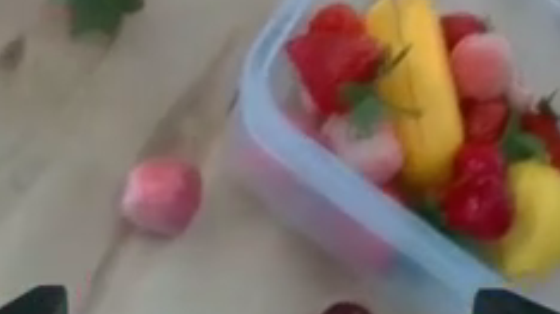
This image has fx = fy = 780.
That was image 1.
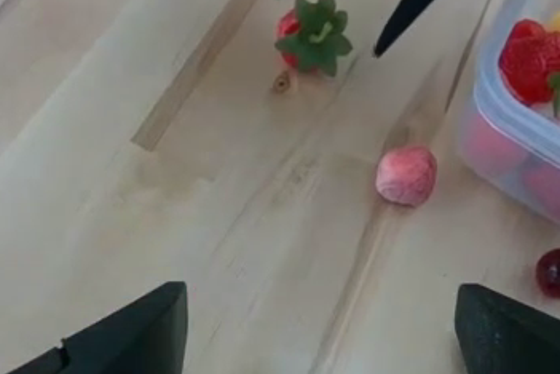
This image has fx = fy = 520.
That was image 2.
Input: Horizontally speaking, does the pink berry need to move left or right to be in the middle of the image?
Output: left
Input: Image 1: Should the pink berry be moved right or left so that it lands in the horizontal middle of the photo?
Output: right
